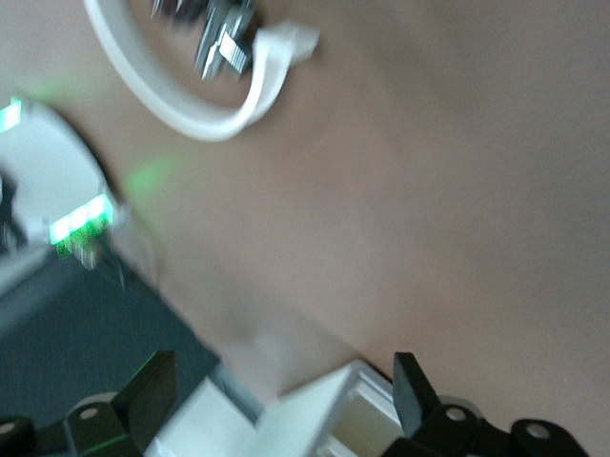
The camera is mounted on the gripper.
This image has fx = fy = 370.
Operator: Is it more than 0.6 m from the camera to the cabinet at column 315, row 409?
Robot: Nope.
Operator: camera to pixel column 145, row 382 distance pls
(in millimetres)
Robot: 125 mm.
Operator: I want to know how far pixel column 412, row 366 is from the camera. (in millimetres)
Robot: 133 mm.
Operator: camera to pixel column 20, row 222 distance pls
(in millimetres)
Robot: 427 mm.
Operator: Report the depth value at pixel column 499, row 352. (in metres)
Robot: 0.282 m.
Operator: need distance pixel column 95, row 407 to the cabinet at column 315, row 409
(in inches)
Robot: 13.1 in.
